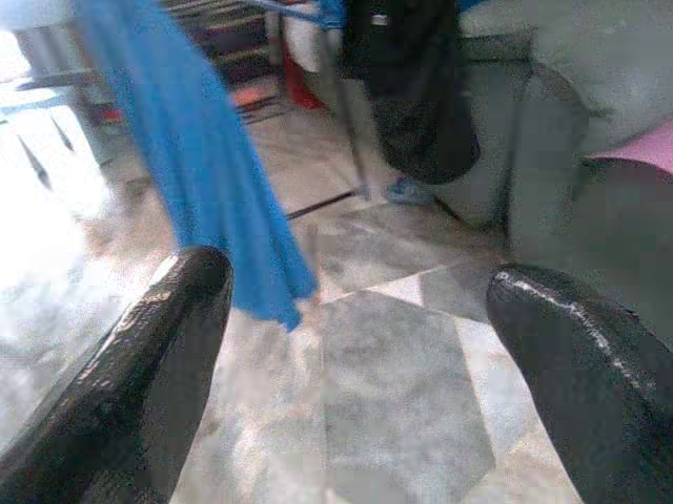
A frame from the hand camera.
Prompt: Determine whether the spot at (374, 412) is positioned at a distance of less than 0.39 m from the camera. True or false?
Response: false

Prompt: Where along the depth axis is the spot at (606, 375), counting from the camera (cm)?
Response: 6.4 cm

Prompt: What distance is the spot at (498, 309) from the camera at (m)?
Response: 0.099 m

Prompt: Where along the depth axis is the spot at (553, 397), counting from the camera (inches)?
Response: 3.1 in

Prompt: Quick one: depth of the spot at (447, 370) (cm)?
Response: 89.8 cm

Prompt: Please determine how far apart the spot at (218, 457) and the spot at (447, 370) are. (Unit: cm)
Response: 48.7 cm

